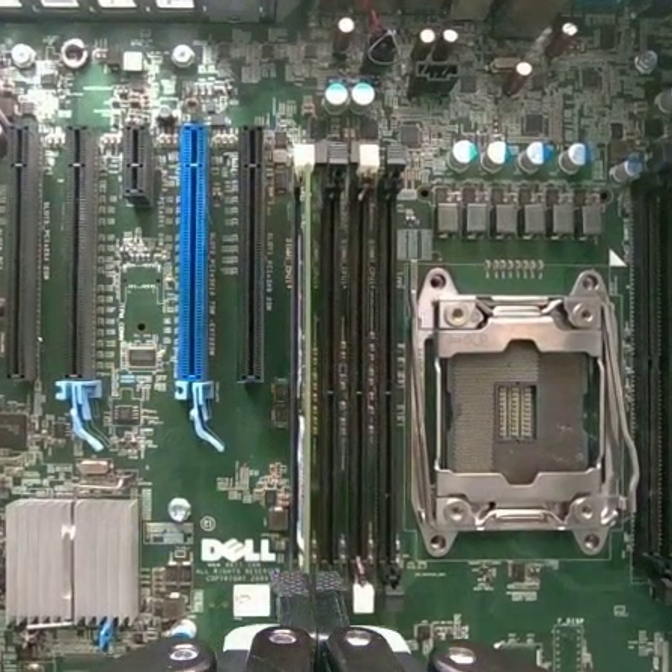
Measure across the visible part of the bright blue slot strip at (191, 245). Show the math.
Actual size ≈ 11.1 cm
Opposite edges: (186, 124), (199, 437)
Apparent size = √((199 - 186)² + (437 - 124)²) = 313 px
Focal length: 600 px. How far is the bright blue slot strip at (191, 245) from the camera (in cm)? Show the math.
Depth = focal length · actual size / apparent size = 600 · 11.1 / 313 = 21.3 cm
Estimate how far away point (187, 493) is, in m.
0.216
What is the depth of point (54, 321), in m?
0.217
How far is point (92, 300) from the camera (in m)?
0.213
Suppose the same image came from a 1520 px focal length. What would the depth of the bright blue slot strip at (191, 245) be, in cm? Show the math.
Depth = focal length · actual size / apparent size = 1520 · 11.1 / 313 = 53.9 cm
